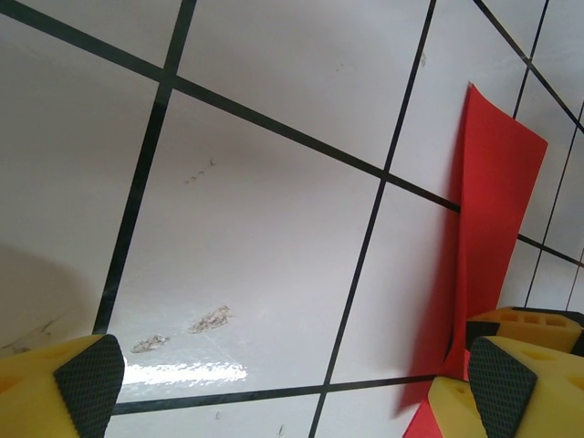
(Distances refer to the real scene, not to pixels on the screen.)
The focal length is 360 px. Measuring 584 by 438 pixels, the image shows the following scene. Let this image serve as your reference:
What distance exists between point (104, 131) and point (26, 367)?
5.9 cm

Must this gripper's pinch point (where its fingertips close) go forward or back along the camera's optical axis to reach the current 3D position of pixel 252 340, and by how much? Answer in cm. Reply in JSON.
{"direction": "forward", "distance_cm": 4.2}

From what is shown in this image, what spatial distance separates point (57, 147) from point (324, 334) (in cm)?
12.1

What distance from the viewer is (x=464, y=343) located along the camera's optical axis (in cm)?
21.4

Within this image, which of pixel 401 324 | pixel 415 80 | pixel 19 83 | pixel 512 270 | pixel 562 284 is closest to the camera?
pixel 19 83

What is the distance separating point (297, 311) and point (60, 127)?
0.10 m

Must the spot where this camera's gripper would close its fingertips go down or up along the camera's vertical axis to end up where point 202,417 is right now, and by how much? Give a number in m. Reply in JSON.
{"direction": "down", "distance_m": 0.036}

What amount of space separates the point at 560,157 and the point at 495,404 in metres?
0.26

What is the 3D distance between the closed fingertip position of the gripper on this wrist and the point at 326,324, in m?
0.07

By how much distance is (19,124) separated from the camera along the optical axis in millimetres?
86

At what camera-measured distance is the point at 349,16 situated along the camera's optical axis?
5.34 inches

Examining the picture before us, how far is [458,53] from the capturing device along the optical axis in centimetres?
17.8

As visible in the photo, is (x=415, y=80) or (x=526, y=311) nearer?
(x=415, y=80)

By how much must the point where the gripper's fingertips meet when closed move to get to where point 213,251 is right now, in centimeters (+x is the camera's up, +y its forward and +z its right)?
(2.4, 2.7, -2.7)

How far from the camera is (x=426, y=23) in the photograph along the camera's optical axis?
6.32 inches

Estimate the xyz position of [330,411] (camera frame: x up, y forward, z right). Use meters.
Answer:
(-0.090, 0.169, 0.019)

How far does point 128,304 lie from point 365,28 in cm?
13.2

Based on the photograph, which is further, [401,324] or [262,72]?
[401,324]

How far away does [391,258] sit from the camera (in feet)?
0.57

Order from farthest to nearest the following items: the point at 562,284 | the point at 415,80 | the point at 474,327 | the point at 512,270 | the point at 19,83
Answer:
the point at 562,284 → the point at 512,270 → the point at 474,327 → the point at 415,80 → the point at 19,83

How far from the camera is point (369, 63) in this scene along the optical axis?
14.5cm

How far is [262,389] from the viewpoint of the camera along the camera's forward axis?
0.468ft

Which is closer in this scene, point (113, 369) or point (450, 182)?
point (113, 369)

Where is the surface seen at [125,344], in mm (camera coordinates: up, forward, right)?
(-37, 109, -50)

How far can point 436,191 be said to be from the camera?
18.7 cm

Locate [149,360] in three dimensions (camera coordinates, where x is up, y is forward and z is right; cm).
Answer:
(-4.4, 11.4, -4.5)

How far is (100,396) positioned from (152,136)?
0.07 m
